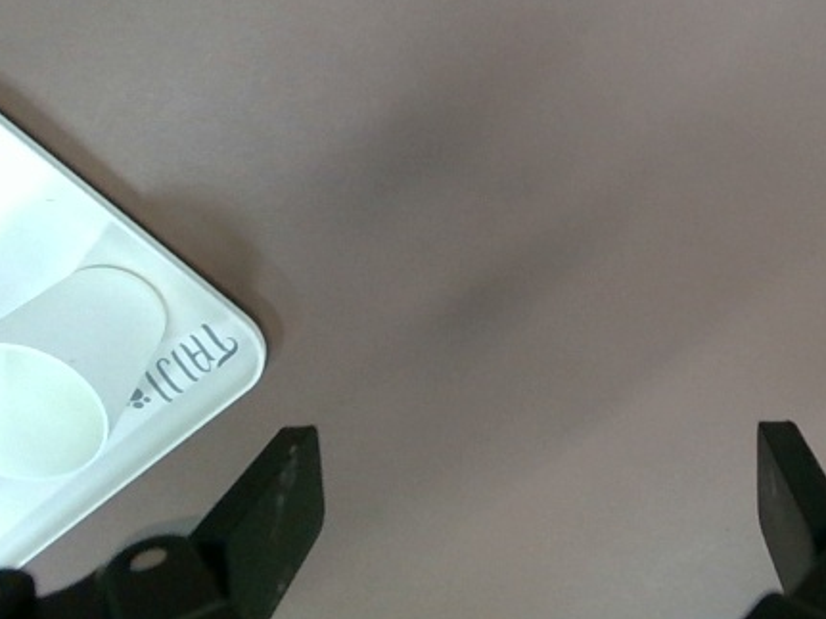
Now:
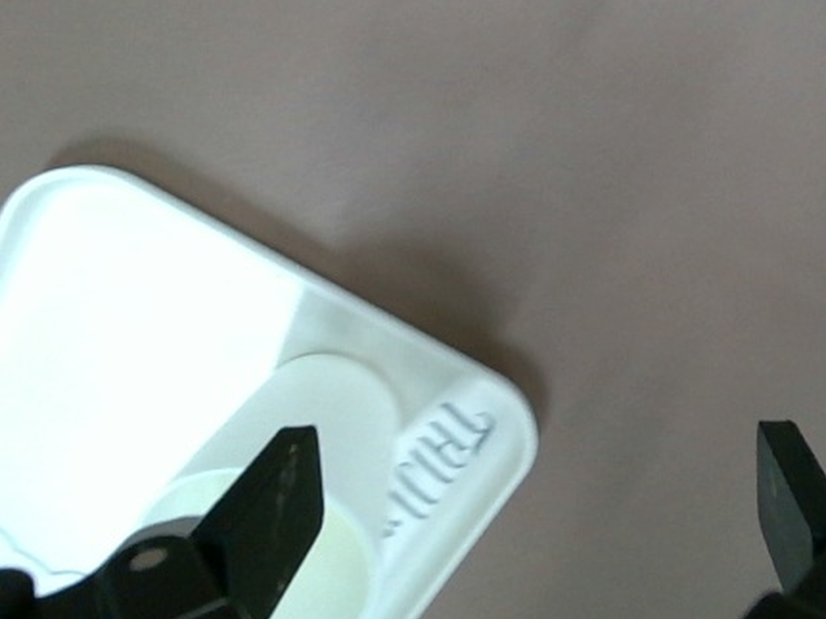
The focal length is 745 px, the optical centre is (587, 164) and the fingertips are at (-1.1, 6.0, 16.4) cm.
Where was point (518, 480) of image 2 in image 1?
[246, 390]
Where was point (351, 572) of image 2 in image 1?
[89, 428]
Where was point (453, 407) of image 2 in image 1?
[210, 329]
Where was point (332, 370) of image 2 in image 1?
[123, 284]
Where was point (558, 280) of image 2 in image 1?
[308, 262]
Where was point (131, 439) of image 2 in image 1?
out of view
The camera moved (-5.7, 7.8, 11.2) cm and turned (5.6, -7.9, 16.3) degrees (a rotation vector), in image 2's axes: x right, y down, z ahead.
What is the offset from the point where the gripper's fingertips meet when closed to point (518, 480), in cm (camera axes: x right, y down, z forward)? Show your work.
Same point in image 1: (246, 390)
Lens distortion: small
Without the rotation = (246, 390) rotated by (-5.6, 7.9, -16.3) degrees = (437, 532)
Parallax in x = 437 - 518 = -81 px
Pixels from centre = 437 - 587 = -150 px
Depth = (focal length * move right - pixels from centre * move ahead) / parallax = (745 * (-5.7) - (-150) * 11.2) / (-81) = (-4246.5 - (-1680)) / (-81) = -2566.5 / (-81) = 31.7 cm
Right of the camera ≈ -2.9 cm
Down from the camera ≈ 13.6 cm
Offset = (right, down, depth) - fingertips = (-2.9, 13.6, 31.7) - (-1.1, 6.0, 16.4) = (-1.8, 7.6, 15.3) cm
Is that point where the fingertips would close? no
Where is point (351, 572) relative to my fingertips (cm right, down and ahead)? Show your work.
Same point in image 1: (89, 428)
Lens distortion: small
Without the rotation = (89, 428) rotated by (-5.6, 7.9, -16.3) degrees = (304, 604)
Parallax in x = 304 - 351 = -47 px
Pixels from centre = 304 - 587 = -283 px
Depth = (focal length * move right - pixels from centre * move ahead) / parallax = (745 * (-5.7) - (-283) * 11.2) / (-47) = (-4246.5 - (-3169.6)) / (-47) = -1076.9 / (-47) = 22.9 cm
Right of the camera ≈ -7.4 cm
Down from the camera ≈ 12.7 cm
Offset = (right, down, depth) - fingertips = (-7.4, 12.7, 22.9) - (-1.1, 6.0, 16.4) = (-6.3, 6.7, 6.5) cm
Is that point where the fingertips would close? no
